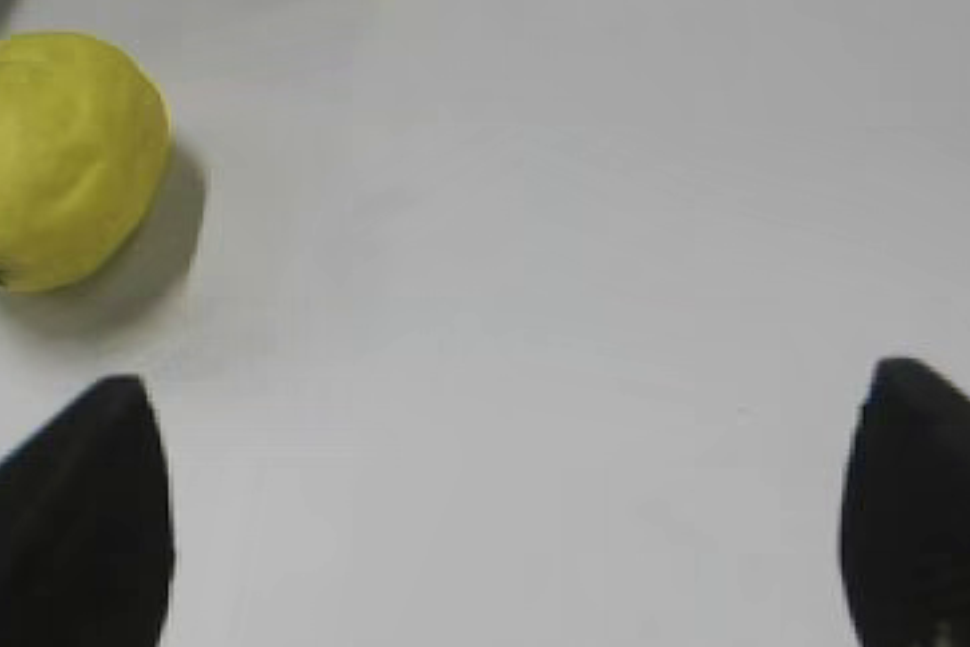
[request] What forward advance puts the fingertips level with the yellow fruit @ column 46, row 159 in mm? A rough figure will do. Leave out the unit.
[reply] 219
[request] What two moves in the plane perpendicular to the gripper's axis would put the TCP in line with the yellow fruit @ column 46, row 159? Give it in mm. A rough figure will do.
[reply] left by 118, down by 57
